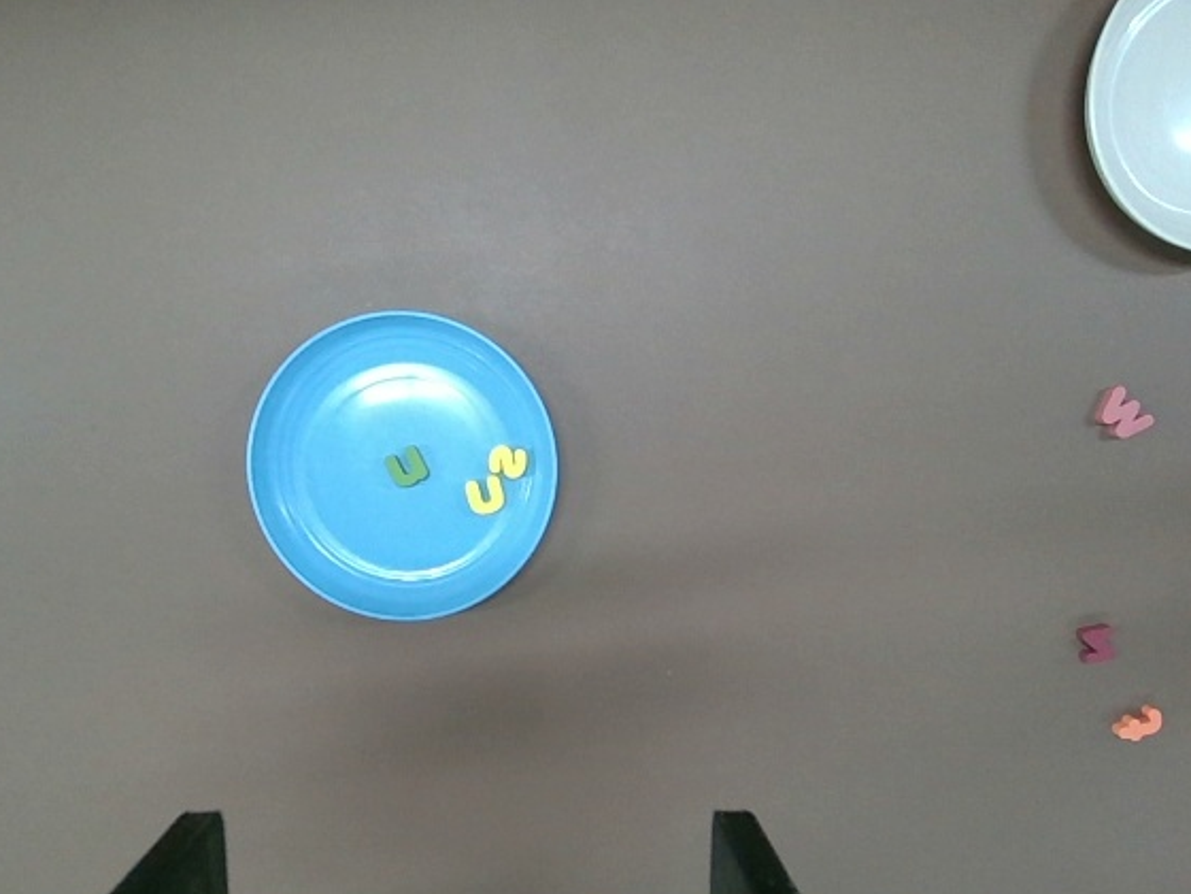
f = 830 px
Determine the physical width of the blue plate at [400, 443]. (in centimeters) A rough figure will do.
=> 20 cm
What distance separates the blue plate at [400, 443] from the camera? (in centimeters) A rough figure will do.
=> 54 cm
